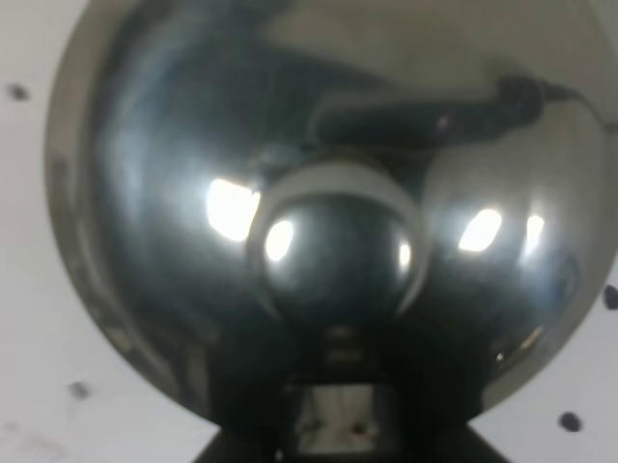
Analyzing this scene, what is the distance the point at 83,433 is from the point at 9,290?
0.088m

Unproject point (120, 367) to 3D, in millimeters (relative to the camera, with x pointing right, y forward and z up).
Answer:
(-102, 316, -72)

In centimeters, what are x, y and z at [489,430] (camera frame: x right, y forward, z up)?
(8.6, 28.7, -9.6)

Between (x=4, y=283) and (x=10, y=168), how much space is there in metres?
0.063

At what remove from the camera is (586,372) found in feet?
0.917

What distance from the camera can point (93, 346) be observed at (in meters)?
0.318

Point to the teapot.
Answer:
(338, 242)

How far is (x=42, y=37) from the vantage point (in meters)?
0.316

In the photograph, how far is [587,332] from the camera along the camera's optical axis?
0.279 metres

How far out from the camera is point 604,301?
277 millimetres

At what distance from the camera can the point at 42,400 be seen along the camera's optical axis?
32.5 centimetres

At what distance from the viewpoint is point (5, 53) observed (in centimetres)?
32.0

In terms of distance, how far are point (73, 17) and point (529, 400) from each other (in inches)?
11.90

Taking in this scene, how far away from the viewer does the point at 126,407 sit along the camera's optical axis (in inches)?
12.48

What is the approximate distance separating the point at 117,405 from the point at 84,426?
0.076 ft
